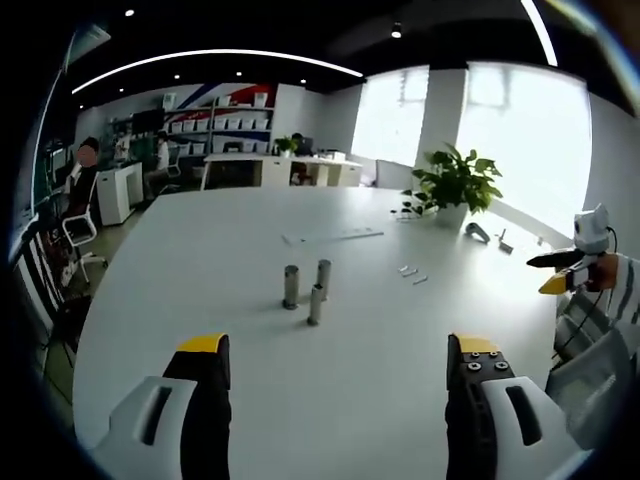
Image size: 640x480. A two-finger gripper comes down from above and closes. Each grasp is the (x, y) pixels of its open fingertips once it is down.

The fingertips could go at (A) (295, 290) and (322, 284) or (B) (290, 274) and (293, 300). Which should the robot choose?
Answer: B

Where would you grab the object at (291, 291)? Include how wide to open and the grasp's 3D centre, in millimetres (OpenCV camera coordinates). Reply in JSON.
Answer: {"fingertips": [[281, 278], [300, 295]], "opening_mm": 47, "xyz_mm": [-62, 59, 289]}

